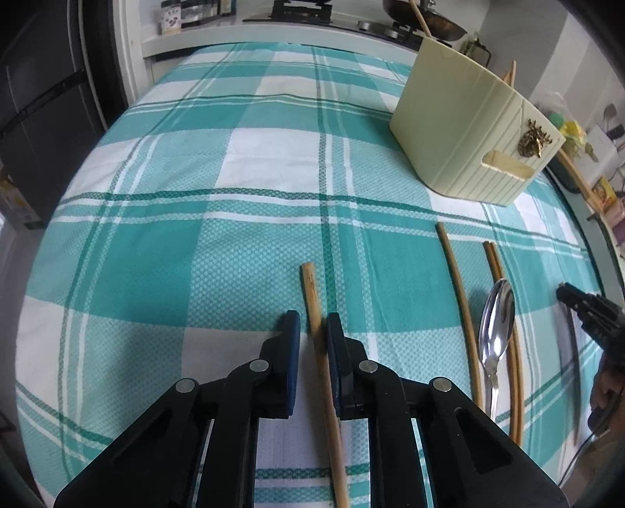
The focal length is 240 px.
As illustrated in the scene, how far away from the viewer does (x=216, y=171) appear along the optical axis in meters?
0.166

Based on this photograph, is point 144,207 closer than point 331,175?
Yes

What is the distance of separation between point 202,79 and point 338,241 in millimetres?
333

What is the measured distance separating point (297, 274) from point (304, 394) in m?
0.066

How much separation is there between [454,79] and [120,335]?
0.290m

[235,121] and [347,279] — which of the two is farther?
[235,121]

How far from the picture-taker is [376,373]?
0.255 feet

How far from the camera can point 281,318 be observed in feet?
0.408

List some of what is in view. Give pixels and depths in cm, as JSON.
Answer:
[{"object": "spoon", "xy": [496, 332], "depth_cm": 12.2}]

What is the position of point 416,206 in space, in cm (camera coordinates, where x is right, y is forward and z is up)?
(8.6, 18.0, 4.2)

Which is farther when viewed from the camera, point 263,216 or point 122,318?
point 263,216

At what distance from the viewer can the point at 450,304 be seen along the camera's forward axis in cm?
14.4

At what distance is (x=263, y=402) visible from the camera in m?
0.063

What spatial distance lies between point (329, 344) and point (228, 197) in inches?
4.54

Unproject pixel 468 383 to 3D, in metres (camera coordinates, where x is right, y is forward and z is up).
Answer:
(0.104, 0.117, -0.082)

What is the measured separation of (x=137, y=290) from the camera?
0.379ft

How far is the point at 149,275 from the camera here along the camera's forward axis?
121mm

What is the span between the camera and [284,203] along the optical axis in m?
0.161
